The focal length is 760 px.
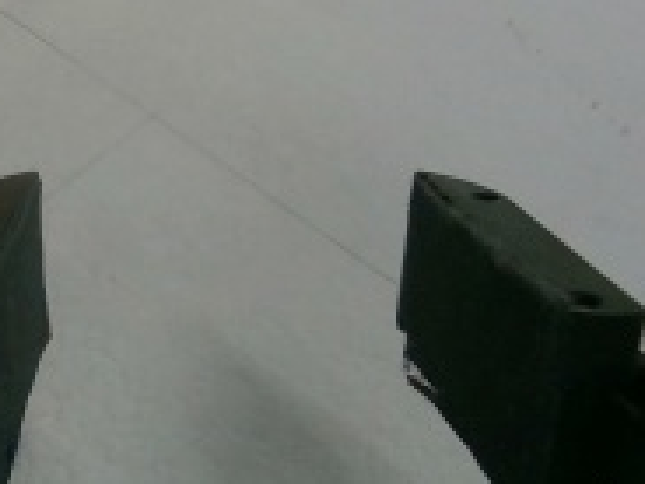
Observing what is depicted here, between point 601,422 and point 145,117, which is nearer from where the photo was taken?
point 601,422

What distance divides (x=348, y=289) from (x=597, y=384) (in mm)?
82

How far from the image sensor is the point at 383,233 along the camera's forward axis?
16.5 cm

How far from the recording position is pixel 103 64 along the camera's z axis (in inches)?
7.11

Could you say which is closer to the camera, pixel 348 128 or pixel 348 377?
pixel 348 377

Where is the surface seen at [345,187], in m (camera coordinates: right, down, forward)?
(0.004, -0.012, 0.171)

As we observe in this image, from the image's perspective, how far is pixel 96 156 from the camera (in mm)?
165

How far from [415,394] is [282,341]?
2.5cm

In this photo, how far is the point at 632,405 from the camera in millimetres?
77

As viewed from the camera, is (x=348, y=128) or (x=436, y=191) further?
(x=348, y=128)

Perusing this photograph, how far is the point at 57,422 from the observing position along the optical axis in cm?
13.0

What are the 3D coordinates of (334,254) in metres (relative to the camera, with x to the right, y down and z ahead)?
(0.002, 0.002, 0.160)

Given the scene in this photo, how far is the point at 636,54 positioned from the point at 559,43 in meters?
0.019

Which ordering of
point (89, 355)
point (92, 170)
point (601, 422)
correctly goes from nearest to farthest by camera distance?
1. point (601, 422)
2. point (89, 355)
3. point (92, 170)

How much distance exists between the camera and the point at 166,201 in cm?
16.1

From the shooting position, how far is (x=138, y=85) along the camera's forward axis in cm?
17.8

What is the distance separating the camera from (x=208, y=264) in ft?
0.504

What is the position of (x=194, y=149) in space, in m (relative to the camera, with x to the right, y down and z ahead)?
(-0.029, -0.021, 0.170)

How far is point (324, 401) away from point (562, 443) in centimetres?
6.8

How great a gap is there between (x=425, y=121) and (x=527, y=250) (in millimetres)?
105

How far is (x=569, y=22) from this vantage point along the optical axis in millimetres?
214

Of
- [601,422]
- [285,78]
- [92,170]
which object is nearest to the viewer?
[601,422]

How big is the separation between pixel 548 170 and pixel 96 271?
0.102 meters
